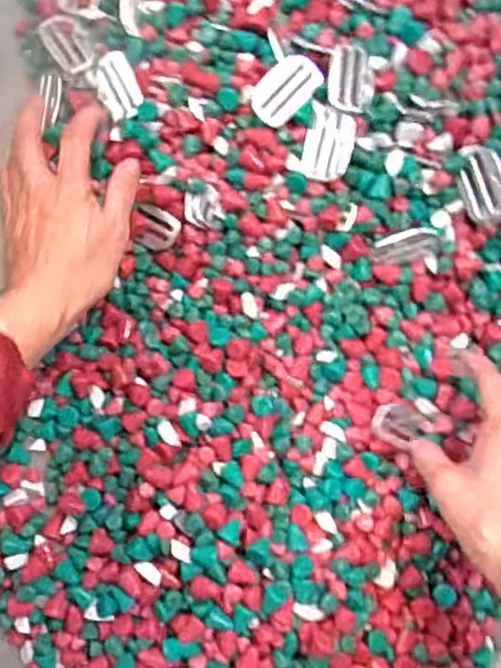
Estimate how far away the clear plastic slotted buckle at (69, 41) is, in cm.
47.2
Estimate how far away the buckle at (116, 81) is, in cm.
47.1
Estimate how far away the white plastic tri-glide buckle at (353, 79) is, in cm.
43.2
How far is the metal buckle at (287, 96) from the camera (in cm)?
43.7
